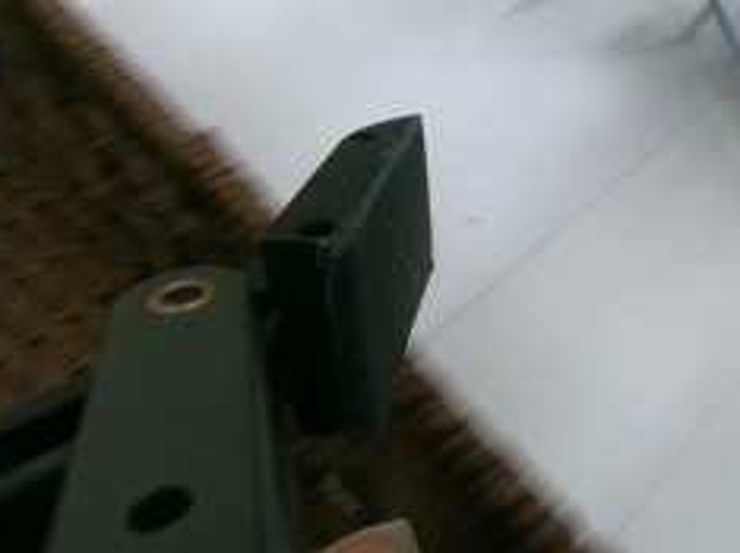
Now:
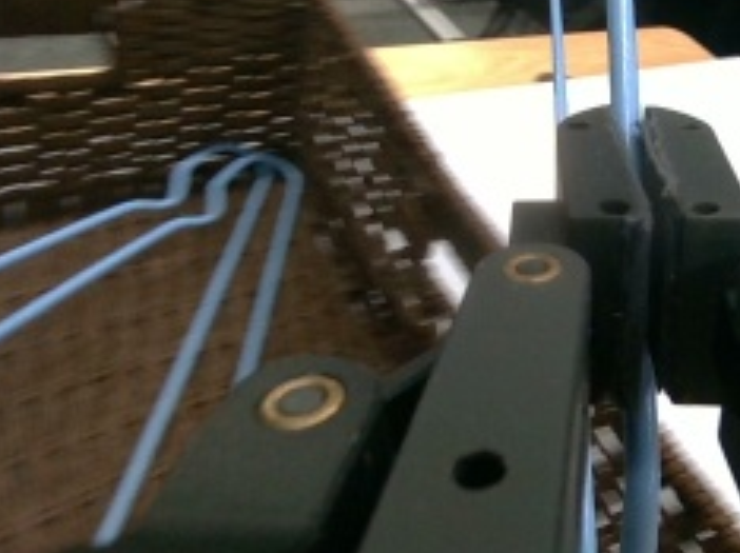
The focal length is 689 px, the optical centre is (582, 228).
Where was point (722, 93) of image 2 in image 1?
out of view
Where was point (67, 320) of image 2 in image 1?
out of view
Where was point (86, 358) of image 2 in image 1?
out of view
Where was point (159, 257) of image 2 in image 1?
out of view
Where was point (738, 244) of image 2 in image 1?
on the gripper
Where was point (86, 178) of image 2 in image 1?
out of view
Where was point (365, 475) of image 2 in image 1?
on the gripper
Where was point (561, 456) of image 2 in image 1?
on the gripper
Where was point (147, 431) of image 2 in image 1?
out of view
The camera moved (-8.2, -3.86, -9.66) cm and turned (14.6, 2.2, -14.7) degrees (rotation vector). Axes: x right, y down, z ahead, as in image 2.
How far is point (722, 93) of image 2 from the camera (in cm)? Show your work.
In image 1: out of view, so can't triangulate
Depth ≈ 68.7 cm
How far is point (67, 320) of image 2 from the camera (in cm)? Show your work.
In image 1: out of view, so can't triangulate
Depth ≈ 29.2 cm
